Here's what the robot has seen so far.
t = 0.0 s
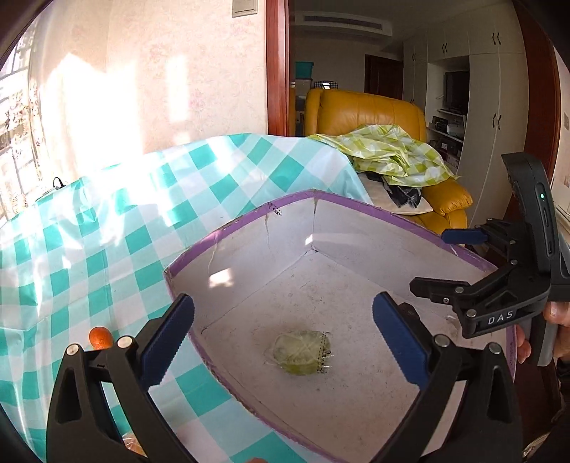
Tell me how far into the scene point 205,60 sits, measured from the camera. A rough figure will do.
approximately 55 centimetres
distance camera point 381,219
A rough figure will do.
approximately 27 centimetres
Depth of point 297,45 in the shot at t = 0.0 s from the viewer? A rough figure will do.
approximately 311 centimetres
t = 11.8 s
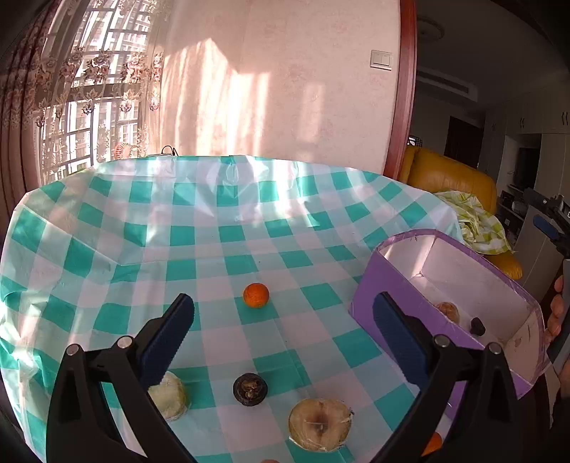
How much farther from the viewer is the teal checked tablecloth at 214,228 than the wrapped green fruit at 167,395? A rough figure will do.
approximately 35 centimetres
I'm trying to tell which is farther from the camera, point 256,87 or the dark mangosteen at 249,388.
point 256,87
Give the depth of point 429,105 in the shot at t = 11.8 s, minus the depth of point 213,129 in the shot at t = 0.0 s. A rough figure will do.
255 centimetres
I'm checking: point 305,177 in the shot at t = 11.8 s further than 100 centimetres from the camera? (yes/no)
no
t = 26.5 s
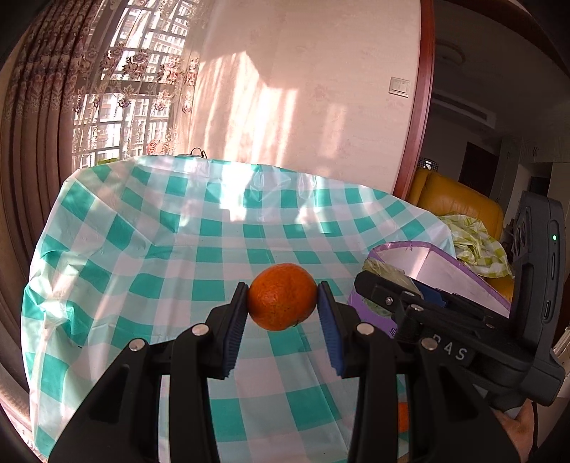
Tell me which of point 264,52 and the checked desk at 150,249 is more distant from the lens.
point 264,52
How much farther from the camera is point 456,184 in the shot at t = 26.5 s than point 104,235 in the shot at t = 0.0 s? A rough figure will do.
82 centimetres
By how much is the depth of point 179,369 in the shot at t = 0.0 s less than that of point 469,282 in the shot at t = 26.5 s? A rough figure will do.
15 centimetres
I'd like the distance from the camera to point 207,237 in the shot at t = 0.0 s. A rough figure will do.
approximately 22 centimetres
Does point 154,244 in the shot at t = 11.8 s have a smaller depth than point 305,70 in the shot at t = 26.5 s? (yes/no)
yes
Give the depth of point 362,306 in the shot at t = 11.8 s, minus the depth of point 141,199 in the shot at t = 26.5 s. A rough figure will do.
-14 centimetres
